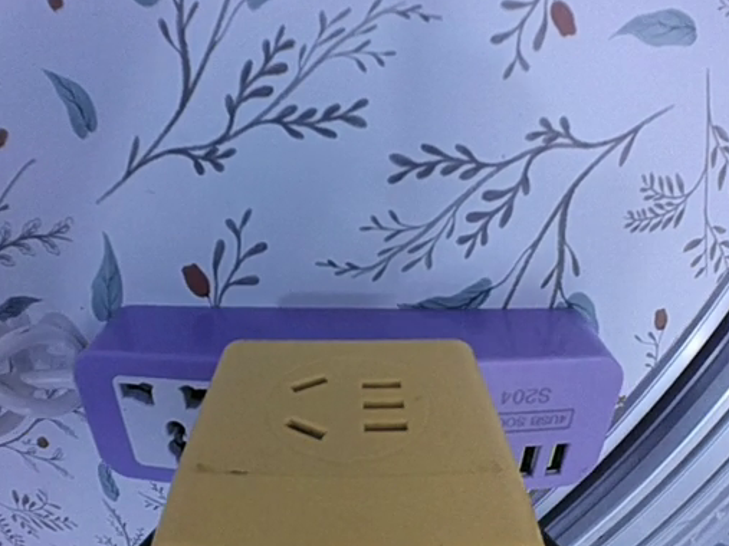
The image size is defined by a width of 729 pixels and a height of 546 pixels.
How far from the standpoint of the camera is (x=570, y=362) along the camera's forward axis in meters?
0.121

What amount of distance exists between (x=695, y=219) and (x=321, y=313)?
0.126 meters

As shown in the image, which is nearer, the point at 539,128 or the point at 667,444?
the point at 539,128

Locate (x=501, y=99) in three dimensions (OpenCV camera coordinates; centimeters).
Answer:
(3.8, -4.7, 12.6)

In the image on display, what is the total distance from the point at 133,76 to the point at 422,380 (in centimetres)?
11.3

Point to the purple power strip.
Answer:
[322, 329]

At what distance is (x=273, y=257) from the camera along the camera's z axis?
0.468ft

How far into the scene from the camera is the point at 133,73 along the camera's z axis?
12.2cm

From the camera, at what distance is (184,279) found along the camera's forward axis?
14.5 cm

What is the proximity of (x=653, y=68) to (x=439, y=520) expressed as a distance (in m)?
0.135

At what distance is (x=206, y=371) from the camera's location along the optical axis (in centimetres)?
12.1

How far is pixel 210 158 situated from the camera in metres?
0.132

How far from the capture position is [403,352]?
10.6cm

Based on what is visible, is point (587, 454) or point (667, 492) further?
point (667, 492)

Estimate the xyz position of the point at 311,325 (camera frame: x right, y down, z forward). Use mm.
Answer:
(-15, 15, 140)

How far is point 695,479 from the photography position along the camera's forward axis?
0.591 feet

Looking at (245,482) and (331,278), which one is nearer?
(245,482)

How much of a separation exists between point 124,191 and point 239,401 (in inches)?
3.28

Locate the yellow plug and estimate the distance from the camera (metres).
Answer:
(351,502), 0.067 metres
